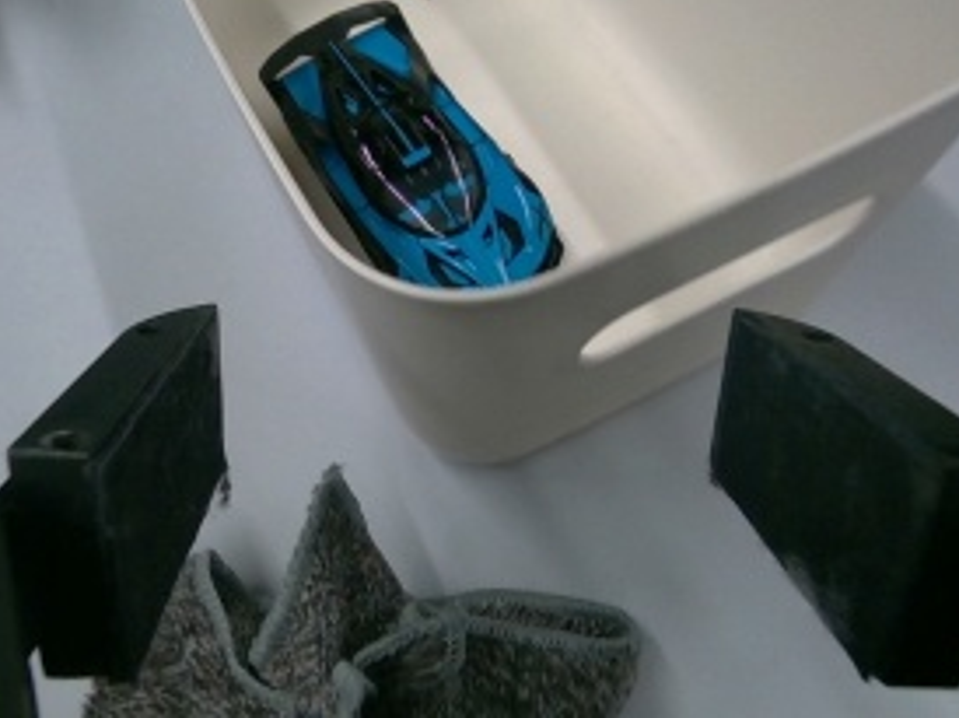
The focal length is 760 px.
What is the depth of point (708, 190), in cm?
31.2
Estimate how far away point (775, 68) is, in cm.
27.6
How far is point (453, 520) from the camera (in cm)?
26.4
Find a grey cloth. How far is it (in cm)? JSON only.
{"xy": [355, 649], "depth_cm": 20.5}
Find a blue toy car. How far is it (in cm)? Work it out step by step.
Pixel: (442, 208)
Endpoints: (343, 212), (469, 117)
Apparent size = √((469 − 343)² + (212 − 117)²) = 158 px
Real size ≈ 6.4 cm
Depth = focal length × real size ÷ apparent size = 760 × 6.4 ÷ 158 = 30.8 cm
